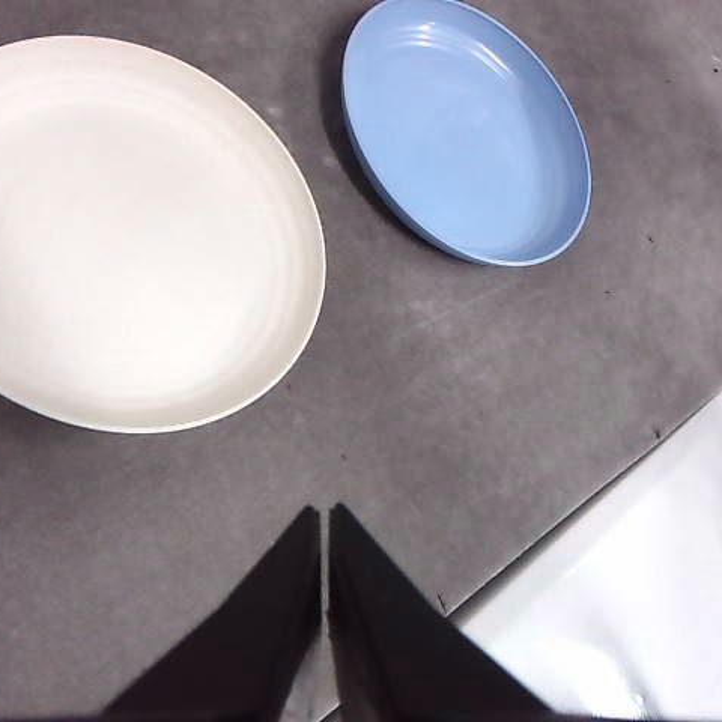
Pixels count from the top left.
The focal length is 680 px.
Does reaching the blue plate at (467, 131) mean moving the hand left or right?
right
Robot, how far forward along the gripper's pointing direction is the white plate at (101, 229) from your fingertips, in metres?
0.234 metres
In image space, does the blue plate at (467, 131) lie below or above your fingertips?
above
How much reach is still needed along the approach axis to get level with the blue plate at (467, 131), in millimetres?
401 millimetres
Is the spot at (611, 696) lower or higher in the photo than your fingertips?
lower
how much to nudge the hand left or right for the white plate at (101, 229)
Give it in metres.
left: 0.111 metres
